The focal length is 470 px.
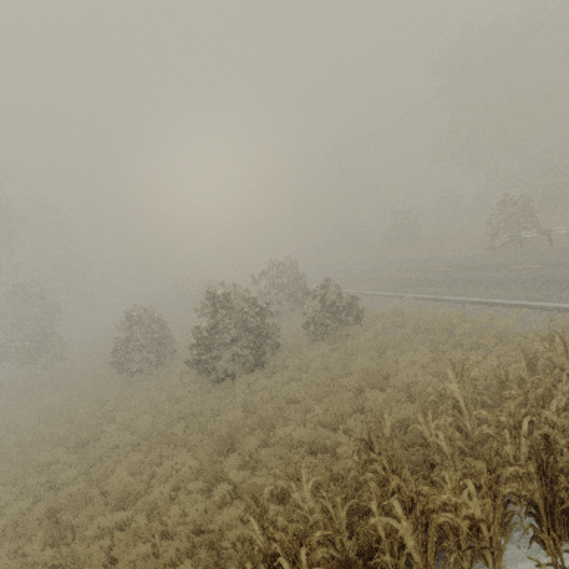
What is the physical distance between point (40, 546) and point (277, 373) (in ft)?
32.3

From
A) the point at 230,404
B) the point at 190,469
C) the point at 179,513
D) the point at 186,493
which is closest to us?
the point at 179,513

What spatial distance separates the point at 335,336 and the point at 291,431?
802 cm

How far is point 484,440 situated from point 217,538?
5427 mm

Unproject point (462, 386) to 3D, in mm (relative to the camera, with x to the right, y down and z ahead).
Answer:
(3452, 2079, 9482)

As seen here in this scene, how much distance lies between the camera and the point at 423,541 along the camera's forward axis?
226 inches

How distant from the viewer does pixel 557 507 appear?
6.01 m

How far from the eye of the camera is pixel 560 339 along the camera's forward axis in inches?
373

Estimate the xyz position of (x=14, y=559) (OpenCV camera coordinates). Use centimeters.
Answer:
(-598, 609, 916)

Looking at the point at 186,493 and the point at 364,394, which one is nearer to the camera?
the point at 186,493

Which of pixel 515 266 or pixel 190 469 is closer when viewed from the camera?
pixel 190 469

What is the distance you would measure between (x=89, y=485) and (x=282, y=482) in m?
7.69

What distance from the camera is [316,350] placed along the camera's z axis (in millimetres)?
18411

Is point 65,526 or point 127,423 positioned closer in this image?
point 65,526

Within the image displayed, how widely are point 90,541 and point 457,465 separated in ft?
24.5

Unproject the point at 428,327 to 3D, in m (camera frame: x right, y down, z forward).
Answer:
(5.15, 1.72, 17.73)

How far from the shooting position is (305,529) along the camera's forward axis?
679 centimetres

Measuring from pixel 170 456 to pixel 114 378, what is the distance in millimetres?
14958

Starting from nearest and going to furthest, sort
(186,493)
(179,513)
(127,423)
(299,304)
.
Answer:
(179,513), (186,493), (127,423), (299,304)

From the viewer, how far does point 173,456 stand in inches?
484

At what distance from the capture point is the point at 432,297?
2187 centimetres
